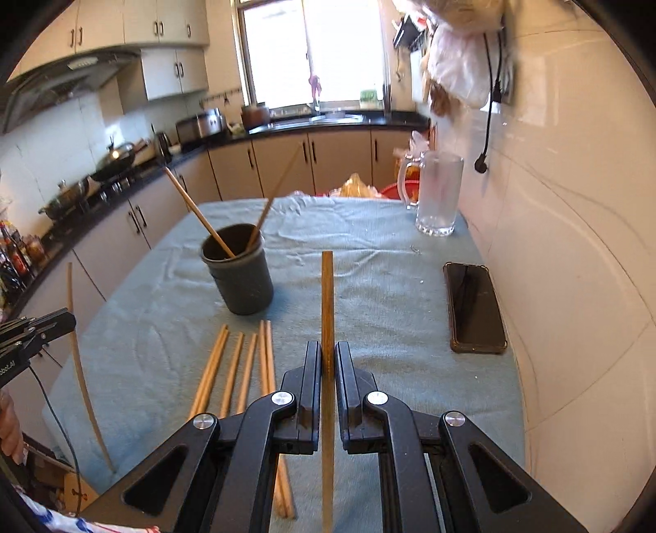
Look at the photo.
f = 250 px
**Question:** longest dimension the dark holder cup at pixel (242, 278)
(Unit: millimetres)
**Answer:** 123mm

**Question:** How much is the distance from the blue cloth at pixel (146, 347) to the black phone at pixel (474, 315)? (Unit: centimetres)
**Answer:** 46cm

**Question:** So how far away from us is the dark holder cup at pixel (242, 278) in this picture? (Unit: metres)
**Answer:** 0.29m

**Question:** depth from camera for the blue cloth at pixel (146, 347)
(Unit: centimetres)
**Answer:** 30cm

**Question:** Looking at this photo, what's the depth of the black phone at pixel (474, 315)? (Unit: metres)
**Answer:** 0.29m

